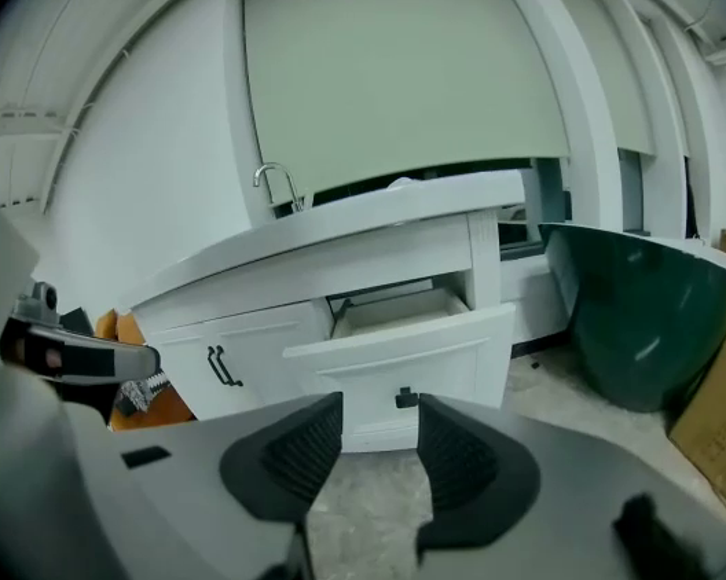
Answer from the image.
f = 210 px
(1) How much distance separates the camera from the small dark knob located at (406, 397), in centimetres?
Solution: About 25.9 centimetres from the camera.
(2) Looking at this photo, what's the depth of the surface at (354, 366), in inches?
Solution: It's roughly 9.7 inches from the lens.
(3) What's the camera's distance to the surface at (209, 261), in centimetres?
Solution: It's about 33.4 centimetres away.
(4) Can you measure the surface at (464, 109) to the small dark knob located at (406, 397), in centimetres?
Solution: It comes to 115.8 centimetres.
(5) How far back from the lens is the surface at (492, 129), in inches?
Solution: That's 28.6 inches.
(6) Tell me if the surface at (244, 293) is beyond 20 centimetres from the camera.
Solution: yes
